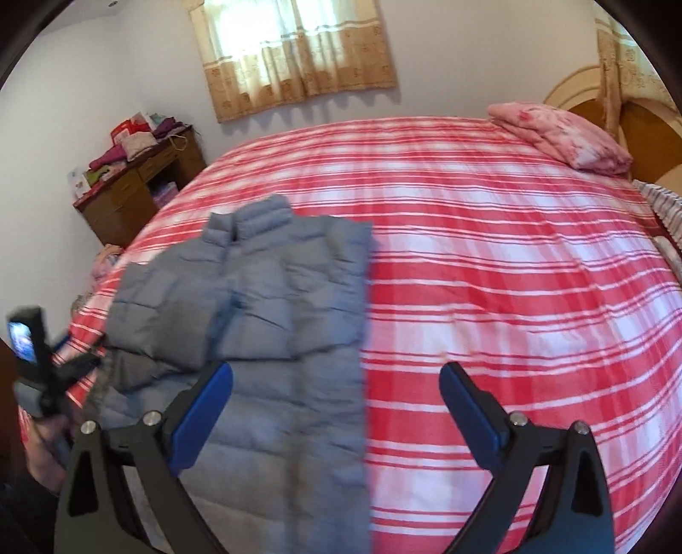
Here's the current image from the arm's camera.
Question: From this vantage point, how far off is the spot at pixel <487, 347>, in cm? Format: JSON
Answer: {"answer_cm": 25.1}

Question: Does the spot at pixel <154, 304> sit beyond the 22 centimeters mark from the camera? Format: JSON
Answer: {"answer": true}

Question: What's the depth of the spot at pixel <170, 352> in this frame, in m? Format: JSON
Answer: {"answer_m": 0.290}

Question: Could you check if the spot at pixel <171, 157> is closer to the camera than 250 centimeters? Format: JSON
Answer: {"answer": true}

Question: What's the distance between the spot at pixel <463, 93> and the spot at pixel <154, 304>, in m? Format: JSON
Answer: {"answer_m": 2.240}

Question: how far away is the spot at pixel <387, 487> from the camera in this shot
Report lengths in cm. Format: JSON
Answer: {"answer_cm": 18.6}

